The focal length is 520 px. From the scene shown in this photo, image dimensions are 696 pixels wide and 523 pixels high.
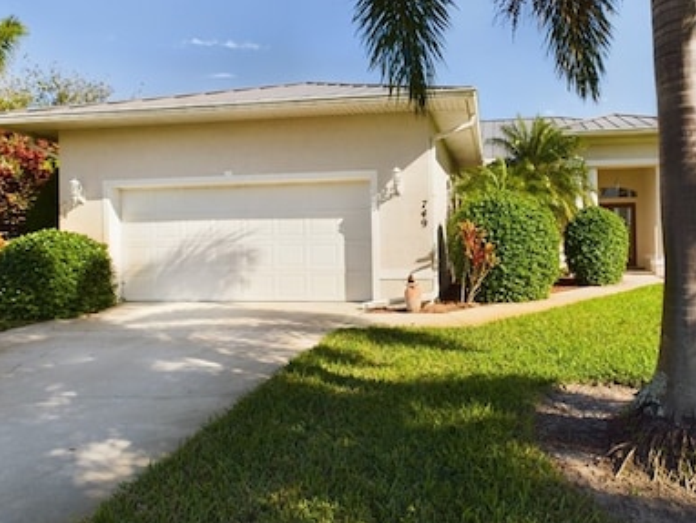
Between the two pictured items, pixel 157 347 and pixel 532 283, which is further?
pixel 532 283

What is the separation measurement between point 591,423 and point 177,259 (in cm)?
931

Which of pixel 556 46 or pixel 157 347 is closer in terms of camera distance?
pixel 556 46

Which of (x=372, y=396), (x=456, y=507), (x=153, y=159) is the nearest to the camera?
(x=456, y=507)

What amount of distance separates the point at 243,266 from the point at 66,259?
2.91 meters

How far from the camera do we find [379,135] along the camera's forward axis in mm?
9914

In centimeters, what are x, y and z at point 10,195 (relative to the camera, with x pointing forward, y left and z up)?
(1261, 712, 145)

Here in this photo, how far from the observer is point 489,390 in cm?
456

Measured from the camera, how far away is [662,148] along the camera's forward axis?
301cm

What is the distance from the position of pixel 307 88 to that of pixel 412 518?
34.7 ft

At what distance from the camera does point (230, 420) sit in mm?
4345

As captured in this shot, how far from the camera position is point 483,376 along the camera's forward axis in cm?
506

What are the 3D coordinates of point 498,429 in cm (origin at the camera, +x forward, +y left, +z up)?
(367, -110, -121)

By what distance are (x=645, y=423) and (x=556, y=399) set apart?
1.26 m

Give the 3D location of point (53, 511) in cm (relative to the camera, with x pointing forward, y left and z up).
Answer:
(322, 157, -137)

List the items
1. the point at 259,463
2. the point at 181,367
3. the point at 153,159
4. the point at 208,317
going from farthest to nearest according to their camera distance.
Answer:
the point at 153,159
the point at 208,317
the point at 181,367
the point at 259,463

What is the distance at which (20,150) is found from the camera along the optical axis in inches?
504

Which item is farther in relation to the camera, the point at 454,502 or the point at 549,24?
the point at 549,24

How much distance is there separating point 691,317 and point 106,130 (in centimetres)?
1145

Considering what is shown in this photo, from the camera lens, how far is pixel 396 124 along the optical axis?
9816 mm

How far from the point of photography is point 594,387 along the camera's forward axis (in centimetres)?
468

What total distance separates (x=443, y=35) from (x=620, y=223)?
934cm

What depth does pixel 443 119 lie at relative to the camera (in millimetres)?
9889
